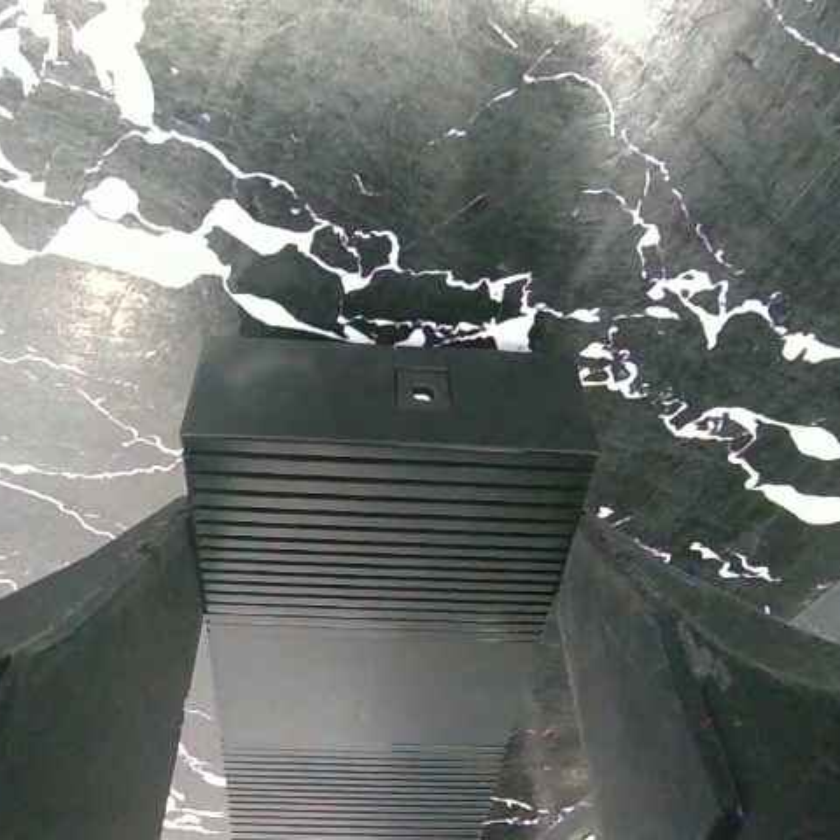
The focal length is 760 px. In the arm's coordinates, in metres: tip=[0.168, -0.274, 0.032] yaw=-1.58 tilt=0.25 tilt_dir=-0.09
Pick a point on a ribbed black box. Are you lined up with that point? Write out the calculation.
Ribbed black box: at (387, 462)
Where the gripper would land: (380, 517)
Gap right in the picture: about 0.001 m
Gap up in the picture: about 0.027 m
Picture right, in the arm's axes = (cos(yaw), sin(yaw)) = (cos(-1.58), sin(-1.58)) = (-0.009, -1.000)
Picture up, in the arm's axes = (-sin(yaw), cos(yaw)) = (1.000, -0.009)
Move = gap right * picture right + gap up * picture up = 0.001 * (-0.009, -1.000) + 0.027 * (1.000, -0.009) = (0.027, -0.001) m
Goal = tip + move = (0.168, -0.274) + (0.027, -0.001) = (0.195, -0.275) m
Distance to move = sqrt(0.027^2 + (-0.001)^2) = 0.027 m
Lined up (within 0.02 m)? 0.027 >= 0.02, so no
